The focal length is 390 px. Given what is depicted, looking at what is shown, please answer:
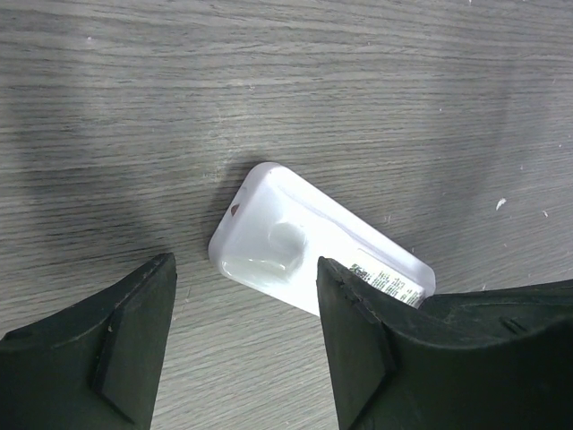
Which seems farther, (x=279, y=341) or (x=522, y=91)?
(x=522, y=91)

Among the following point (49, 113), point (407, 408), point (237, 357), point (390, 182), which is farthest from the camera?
point (390, 182)

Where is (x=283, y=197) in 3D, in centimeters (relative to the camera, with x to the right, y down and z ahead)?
(-0.2, -0.7, 15.0)

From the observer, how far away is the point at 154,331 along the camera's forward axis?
112 millimetres

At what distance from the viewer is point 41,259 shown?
122 millimetres

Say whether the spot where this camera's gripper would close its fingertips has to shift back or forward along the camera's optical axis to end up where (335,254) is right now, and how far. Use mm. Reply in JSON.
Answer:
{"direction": "forward", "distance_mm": 19}

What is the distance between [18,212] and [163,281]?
0.166 ft

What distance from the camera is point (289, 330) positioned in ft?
0.639

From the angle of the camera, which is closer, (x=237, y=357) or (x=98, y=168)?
(x=98, y=168)

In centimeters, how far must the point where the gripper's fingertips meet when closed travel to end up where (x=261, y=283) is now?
1.8

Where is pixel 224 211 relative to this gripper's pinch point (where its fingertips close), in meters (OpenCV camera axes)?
(-0.009, -0.020, 0.007)

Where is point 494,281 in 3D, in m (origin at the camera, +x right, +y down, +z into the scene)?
(0.152, 0.049, 0.296)

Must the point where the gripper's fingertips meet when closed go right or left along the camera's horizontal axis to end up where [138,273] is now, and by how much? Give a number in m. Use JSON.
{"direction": "left", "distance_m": 0.028}

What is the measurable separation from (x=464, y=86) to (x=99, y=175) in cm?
18.9

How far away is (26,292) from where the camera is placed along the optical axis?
0.401 feet

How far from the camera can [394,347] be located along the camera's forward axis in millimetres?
71

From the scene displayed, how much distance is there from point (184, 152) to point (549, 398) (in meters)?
0.125

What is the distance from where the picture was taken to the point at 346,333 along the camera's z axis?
0.102 meters

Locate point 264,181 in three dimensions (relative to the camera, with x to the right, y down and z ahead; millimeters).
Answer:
(-9, -13, 146)

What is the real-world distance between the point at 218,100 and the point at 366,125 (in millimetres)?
76

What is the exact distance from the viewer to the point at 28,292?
122 millimetres

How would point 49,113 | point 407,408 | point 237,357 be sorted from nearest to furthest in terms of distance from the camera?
point 407,408
point 49,113
point 237,357

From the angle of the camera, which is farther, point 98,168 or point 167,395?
point 167,395

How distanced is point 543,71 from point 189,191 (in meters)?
0.235

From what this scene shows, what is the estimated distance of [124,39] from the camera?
11.8 cm

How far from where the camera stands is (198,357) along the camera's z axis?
0.554 feet

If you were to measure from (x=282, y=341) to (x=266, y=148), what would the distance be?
0.098m
